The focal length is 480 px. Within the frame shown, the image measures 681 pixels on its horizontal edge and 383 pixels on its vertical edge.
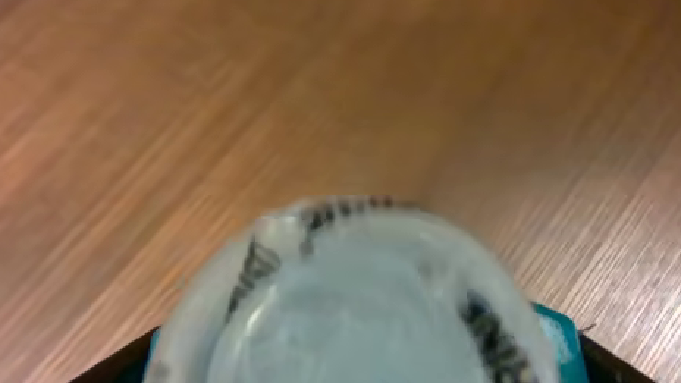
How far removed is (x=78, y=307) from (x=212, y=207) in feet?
0.23

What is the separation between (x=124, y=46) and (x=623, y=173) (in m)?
0.26

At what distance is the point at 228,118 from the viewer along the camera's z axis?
22.8 centimetres

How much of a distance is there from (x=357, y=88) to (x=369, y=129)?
0.070 feet

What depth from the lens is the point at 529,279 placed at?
23.1 cm

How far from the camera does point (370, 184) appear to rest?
0.23 m

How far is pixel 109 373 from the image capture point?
0.246 ft

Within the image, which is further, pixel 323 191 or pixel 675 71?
pixel 675 71

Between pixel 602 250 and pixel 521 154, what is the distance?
6.4cm

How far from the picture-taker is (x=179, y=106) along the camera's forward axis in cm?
22.7

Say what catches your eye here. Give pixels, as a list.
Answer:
- clear white lid (360, 339)

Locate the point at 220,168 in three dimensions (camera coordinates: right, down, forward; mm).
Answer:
(-55, -11, 225)

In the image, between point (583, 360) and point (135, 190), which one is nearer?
point (583, 360)

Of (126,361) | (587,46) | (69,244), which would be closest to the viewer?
(126,361)

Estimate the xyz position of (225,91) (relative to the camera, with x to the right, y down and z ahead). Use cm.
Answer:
(-5.4, -4.8, 22.9)

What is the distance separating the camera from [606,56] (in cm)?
24.8

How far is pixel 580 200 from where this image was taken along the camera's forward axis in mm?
238

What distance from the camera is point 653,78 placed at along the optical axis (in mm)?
249
